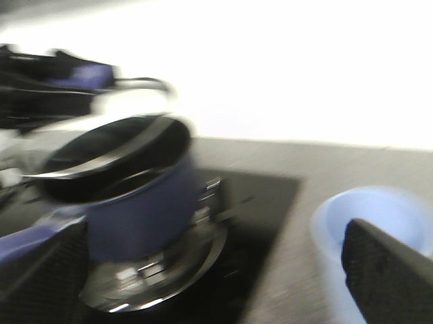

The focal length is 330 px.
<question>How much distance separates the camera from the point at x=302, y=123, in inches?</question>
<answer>22.2</answer>
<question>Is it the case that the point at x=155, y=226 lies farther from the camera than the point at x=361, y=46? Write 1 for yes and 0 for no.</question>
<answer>0</answer>
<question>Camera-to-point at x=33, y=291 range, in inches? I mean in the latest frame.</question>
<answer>3.2</answer>
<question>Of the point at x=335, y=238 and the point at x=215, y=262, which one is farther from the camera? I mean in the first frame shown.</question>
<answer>point at x=215, y=262</answer>
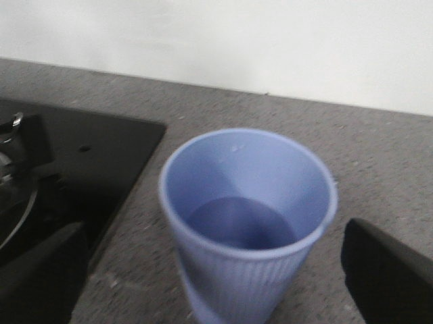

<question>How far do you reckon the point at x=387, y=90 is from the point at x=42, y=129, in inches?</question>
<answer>15.3</answer>
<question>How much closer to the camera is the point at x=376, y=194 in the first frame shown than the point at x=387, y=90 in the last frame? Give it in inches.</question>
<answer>4.7</answer>
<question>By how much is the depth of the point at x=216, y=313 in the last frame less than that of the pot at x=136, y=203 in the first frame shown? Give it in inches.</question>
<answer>4.3</answer>
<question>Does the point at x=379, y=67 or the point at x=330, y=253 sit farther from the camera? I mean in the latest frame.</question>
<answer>point at x=379, y=67</answer>
